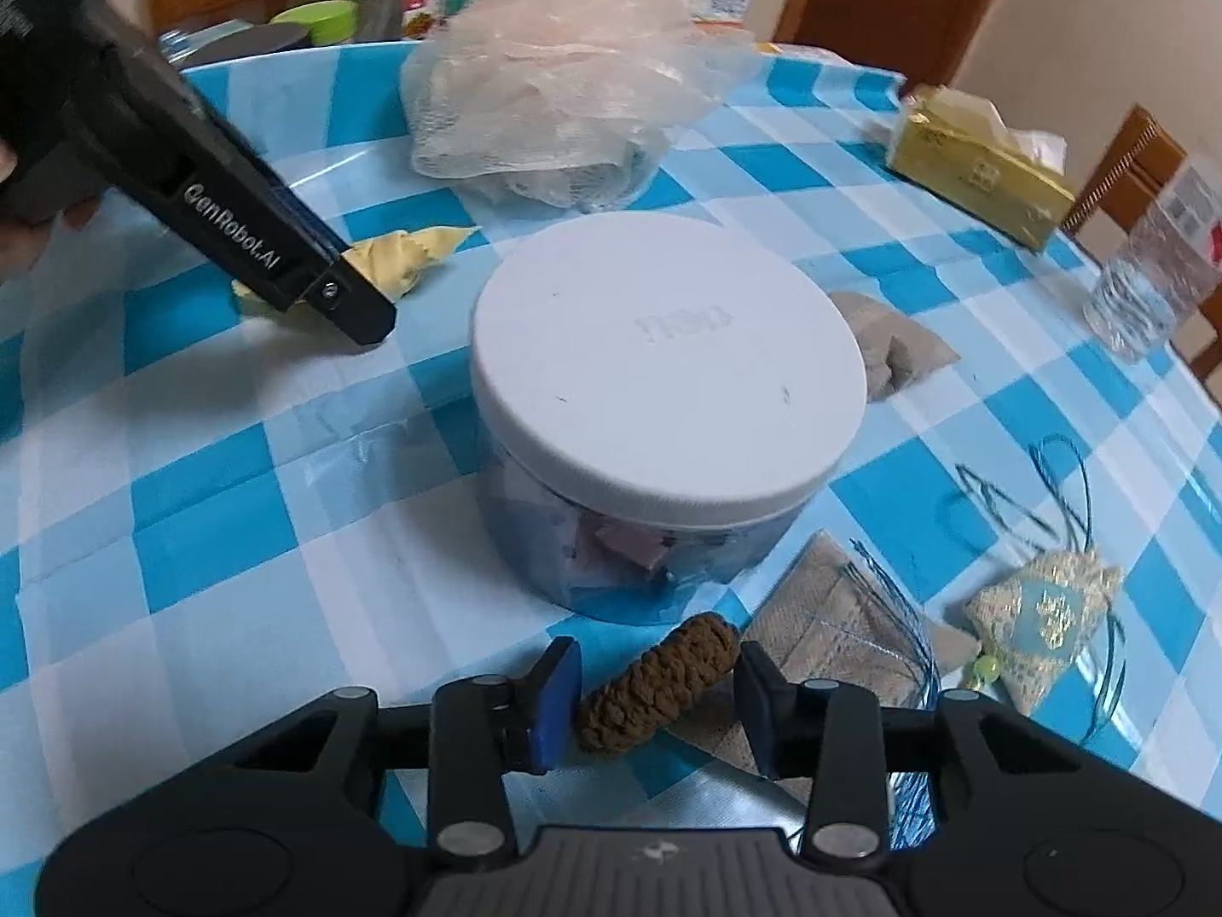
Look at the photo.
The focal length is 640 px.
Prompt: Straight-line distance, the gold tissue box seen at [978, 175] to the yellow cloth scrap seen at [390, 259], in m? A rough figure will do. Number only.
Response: 0.38

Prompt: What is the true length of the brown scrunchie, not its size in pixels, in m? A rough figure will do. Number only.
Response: 0.05

